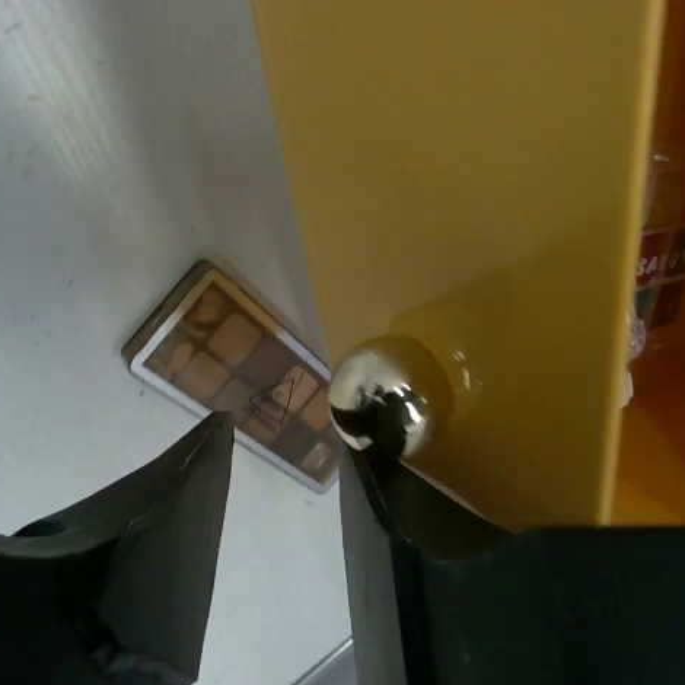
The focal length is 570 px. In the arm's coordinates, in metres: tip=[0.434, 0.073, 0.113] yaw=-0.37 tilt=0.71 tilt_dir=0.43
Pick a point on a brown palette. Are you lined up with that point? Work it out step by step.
Brown palette: pixel (212, 350)
Where the gripper would land, going straight down: (178, 327)
Offset right in the picture ≈ 0.015 m
Offset up in the picture ≈ -0.013 m
Picture right, in the arm's axes = (cos(yaw), sin(yaw)) = (cos(-0.37), sin(-0.37)) = (0.932, -0.362)
Picture up, in the arm's axes = (-sin(yaw), cos(yaw)) = (0.362, 0.932)
Move = offset right × picture right + offset up × picture up = 0.015 × (0.932, -0.362) + (-0.013) × (0.362, 0.932) = (0.009, -0.018) m
Target = tip + move = (0.434, 0.073) + (0.009, -0.018) = (0.443, 0.055) m
Length of the move = √(0.009² + (-0.018)²) = 0.02012 m
Lined up (within 0.02 m)? 0.02012 ≥ 0.02, so no
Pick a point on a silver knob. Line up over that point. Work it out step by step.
Silver knob: pixel (373, 414)
Where the gripper would land, going straight down: (178, 327)
Offset right in the picture ≈ 0.001 m
Offset up in the picture ≈ 0.019 m, after correcting for the viewing angle (in raw pixels, the point is below the landing spot)
Picture right, in the arm's axes = (cos(yaw), sin(yaw)) = (cos(-0.37), sin(-0.37)) = (0.932, -0.362)
Picture up, in the arm's axes = (-sin(yaw), cos(yaw)) = (0.362, 0.932)
Move = offset right × picture right + offset up × picture up = 0.001 × (0.932, -0.362) + 0.019 × (0.362, 0.932) = (0.008, 0.017) m
Target = tip + move = (0.434, 0.073) + (0.008, 0.017) = (0.442, 0.090) m
Length of the move = √(0.008² + 0.017²) = 0.019 m
Lined up to begin with (within 0.02 m)? 0.019 < 0.02, so yes
